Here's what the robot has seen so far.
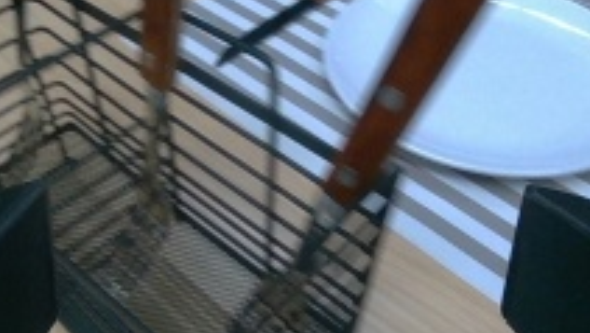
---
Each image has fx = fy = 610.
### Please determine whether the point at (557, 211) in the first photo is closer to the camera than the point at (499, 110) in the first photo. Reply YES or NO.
YES.

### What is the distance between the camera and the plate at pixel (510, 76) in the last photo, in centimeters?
Approx. 42.3 centimeters.

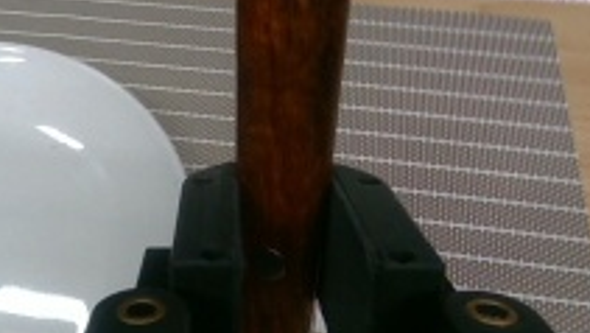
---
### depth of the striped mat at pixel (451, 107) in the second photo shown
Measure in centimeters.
Approx. 26.7 centimeters.

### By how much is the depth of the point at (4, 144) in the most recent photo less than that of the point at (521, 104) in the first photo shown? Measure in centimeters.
16.7 centimeters.

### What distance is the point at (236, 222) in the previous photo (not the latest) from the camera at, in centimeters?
Approx. 32.7 centimeters.

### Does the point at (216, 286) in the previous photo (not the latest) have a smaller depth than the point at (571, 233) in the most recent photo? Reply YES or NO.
NO.

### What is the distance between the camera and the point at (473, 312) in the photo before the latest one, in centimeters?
Approx. 30.4 centimeters.

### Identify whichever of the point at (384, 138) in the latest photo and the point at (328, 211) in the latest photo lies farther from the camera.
The point at (384, 138) in the latest photo.

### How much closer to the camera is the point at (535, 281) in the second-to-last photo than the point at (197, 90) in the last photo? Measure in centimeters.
17.0 centimeters.

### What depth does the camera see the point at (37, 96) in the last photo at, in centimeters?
Approx. 24.3 centimeters.

